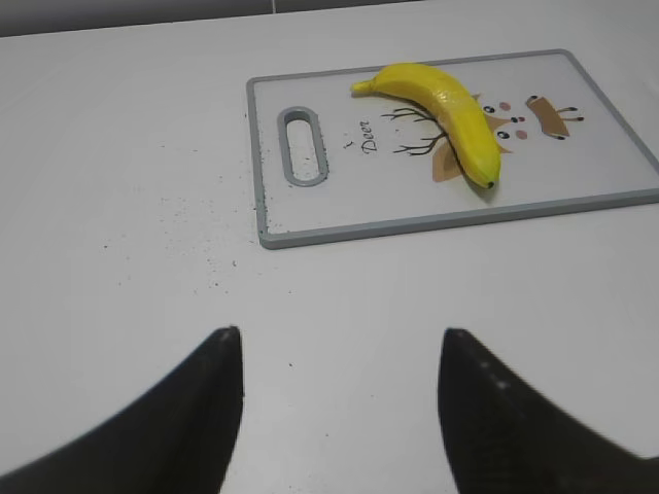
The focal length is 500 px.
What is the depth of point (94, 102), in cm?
53.9
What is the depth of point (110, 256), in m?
0.411
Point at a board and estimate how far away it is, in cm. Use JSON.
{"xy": [432, 211], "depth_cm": 42.3}
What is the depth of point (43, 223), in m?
0.435
